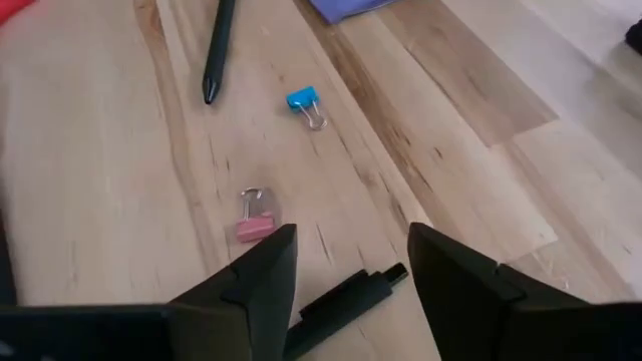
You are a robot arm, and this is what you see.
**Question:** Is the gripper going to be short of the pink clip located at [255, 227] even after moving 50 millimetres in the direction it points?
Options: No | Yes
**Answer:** No

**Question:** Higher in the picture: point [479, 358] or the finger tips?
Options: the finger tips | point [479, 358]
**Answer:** the finger tips

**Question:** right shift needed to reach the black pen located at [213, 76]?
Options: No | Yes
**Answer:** No

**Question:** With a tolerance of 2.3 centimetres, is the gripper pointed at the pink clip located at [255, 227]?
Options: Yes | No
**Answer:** No

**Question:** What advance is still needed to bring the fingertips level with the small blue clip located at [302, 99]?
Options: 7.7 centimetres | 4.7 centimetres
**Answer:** 7.7 centimetres

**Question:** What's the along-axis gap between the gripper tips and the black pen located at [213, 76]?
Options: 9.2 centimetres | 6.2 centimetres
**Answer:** 9.2 centimetres

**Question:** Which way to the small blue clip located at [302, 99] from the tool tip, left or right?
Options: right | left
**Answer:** left

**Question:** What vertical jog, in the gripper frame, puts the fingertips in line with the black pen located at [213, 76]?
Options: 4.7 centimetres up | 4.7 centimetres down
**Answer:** 4.7 centimetres up

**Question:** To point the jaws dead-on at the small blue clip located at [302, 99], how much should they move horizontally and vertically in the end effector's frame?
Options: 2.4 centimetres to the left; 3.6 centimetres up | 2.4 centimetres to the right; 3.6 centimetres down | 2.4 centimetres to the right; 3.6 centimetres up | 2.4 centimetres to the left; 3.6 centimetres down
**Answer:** 2.4 centimetres to the left; 3.6 centimetres up

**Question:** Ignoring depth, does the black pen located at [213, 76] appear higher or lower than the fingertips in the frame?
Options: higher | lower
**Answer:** higher

